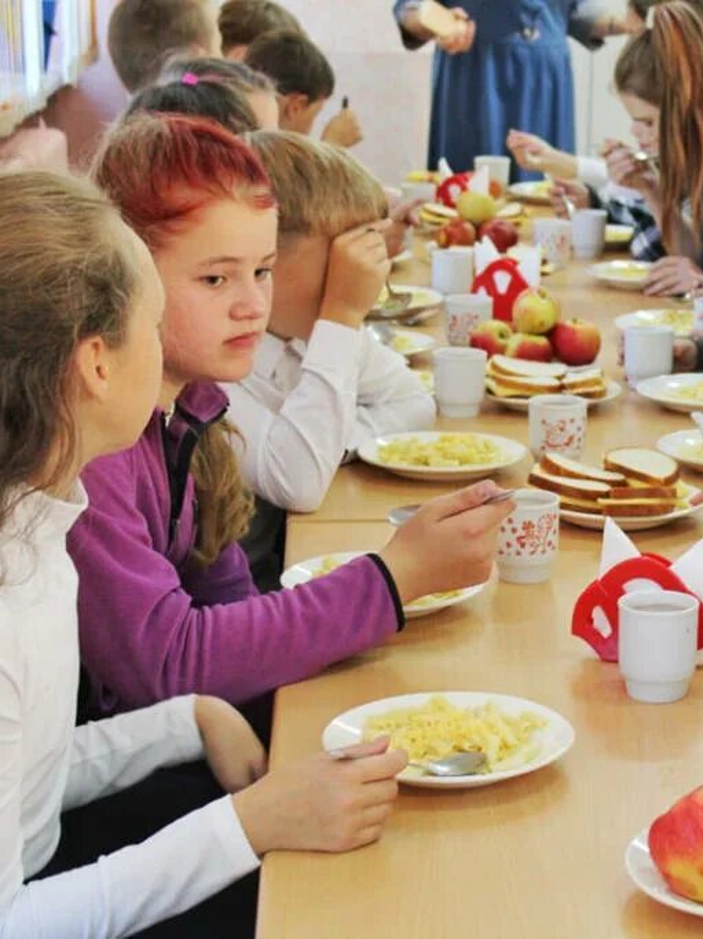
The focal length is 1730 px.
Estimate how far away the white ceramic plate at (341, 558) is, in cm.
190.2
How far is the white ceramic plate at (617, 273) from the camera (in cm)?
401.2
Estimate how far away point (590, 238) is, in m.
4.391
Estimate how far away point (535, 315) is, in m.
3.092
